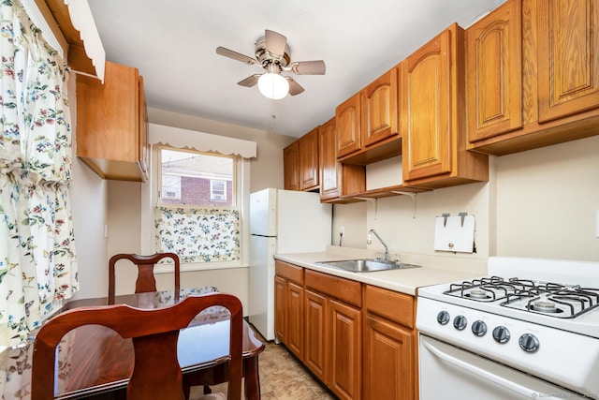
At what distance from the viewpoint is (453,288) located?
48.6 inches

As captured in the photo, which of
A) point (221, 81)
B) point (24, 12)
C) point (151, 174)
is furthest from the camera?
point (151, 174)

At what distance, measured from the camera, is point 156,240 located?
9.42ft

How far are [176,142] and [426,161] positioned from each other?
8.19 feet

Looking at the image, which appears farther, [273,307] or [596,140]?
[273,307]

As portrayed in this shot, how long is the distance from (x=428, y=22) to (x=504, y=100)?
0.71m

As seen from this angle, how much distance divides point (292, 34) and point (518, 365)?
6.55ft

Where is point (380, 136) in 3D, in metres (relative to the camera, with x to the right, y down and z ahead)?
(0.58, -0.45, 1.90)

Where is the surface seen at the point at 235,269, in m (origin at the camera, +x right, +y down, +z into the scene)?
(-0.77, 0.84, 3.22)

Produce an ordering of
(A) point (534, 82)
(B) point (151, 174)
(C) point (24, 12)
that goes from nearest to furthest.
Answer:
1. (C) point (24, 12)
2. (A) point (534, 82)
3. (B) point (151, 174)

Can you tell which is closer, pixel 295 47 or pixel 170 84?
pixel 295 47

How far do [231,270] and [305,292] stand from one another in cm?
136

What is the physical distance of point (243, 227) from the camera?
3.32 meters

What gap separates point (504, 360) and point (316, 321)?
1.27 meters

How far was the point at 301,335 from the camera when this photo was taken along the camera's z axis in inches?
85.3

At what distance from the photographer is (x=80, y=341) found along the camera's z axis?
970 millimetres

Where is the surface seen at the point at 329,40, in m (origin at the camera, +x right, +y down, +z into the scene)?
(0.21, -1.08, 1.80)

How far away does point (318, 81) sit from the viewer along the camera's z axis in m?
2.33

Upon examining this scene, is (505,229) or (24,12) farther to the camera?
(505,229)

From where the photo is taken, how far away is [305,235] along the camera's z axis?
9.42 ft

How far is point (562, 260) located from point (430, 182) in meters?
0.70

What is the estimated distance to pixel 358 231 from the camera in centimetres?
268

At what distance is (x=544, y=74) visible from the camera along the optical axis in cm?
118
